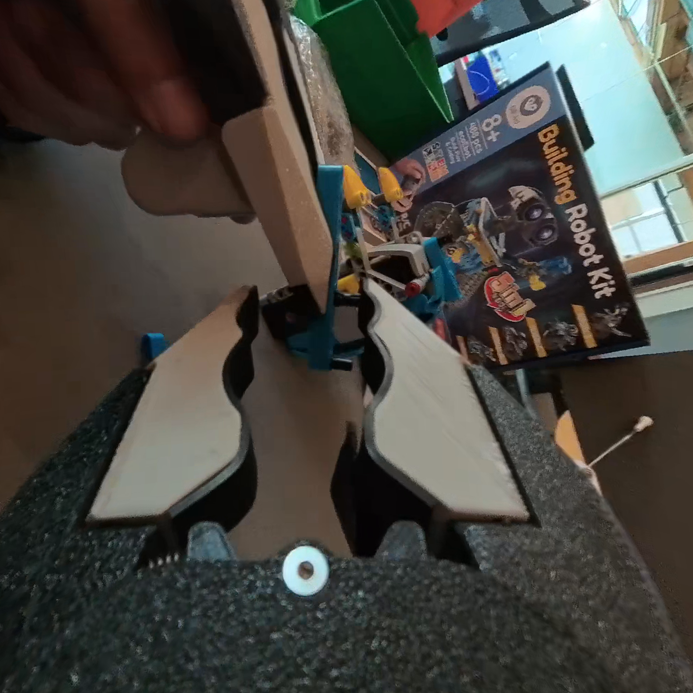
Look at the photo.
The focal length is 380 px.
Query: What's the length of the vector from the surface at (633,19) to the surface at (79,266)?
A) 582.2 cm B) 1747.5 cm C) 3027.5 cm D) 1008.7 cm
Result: A) 582.2 cm
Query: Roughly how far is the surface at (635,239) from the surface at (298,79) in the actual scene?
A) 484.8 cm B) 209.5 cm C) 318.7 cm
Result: A) 484.8 cm
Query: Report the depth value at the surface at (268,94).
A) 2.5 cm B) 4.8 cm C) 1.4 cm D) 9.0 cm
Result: D) 9.0 cm
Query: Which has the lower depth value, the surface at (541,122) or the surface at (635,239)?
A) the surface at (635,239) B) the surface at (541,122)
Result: B) the surface at (541,122)
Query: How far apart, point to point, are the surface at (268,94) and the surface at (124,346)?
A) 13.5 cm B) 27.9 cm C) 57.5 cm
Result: A) 13.5 cm
